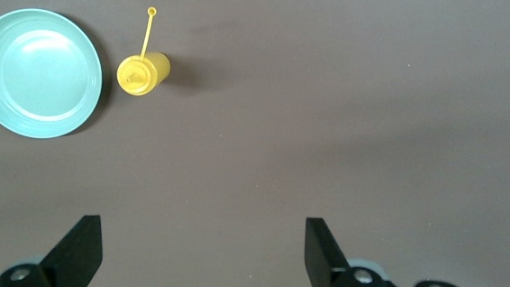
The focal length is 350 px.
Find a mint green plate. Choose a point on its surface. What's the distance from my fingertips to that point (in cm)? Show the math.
Where the fingertips would meet: at (206, 225), depth: about 16.4 cm
Mint green plate: at (35, 65), depth: about 54.5 cm
Forward = object depth - fingertip depth = 54.5 - 16.4 = 38.1 cm
Right of the fingertips: about -29.4 cm
Down from the fingertips: about -11.1 cm
Distance = sqrt(forward^2 + right^2 + down^2) = sqrt(38.1^2 + (-29.4)^2 + (-11.1)^2) = 49.4 cm
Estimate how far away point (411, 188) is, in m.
0.595
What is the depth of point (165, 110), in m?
0.567
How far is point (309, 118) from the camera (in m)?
0.572
